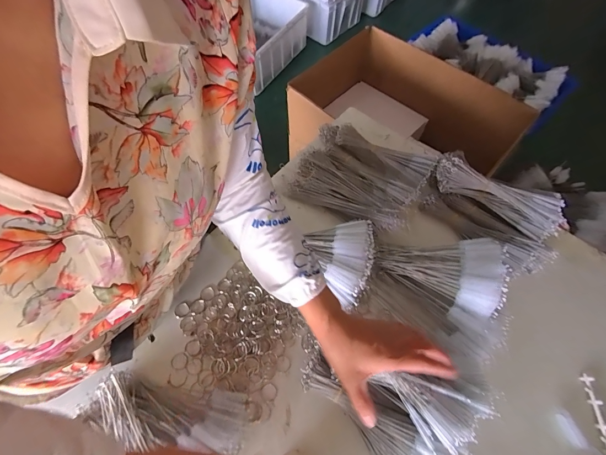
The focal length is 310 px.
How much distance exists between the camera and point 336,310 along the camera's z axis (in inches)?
14.34

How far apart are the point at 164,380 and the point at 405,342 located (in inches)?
14.12

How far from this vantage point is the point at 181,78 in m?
0.201

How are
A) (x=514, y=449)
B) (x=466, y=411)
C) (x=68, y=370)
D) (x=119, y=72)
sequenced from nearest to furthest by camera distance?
(x=119, y=72), (x=68, y=370), (x=466, y=411), (x=514, y=449)

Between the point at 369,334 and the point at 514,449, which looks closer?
the point at 369,334

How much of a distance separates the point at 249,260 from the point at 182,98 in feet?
0.701

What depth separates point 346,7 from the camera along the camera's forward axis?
1874 mm

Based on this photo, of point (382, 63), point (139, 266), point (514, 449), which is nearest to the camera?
point (139, 266)

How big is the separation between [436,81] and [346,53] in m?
0.388

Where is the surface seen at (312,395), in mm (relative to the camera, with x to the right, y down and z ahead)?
(14, 252, 464)

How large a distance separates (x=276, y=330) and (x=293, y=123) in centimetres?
66.6

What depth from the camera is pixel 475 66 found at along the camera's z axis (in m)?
1.246

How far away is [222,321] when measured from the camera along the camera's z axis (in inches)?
19.83

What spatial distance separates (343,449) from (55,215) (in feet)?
1.491

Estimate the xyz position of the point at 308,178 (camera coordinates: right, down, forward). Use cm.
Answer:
(1.1, -9.7, 60.7)

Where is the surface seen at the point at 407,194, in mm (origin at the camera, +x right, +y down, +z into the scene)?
(196, -61, 581)

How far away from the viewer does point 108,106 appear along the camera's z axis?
172 millimetres

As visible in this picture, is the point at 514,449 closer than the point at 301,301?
No

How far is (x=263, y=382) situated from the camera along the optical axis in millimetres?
471

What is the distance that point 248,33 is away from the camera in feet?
0.788

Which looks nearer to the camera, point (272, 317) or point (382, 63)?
point (272, 317)

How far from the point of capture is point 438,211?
0.603 metres

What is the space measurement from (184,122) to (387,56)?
43.86 inches
